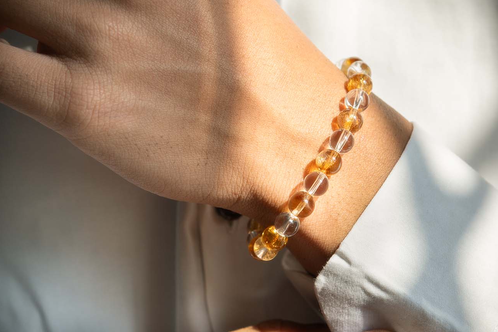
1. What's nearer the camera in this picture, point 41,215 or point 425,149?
Point 425,149
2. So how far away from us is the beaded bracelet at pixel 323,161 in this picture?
20.5 centimetres
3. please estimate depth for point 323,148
20.8 centimetres
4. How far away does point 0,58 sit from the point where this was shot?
18.1 centimetres
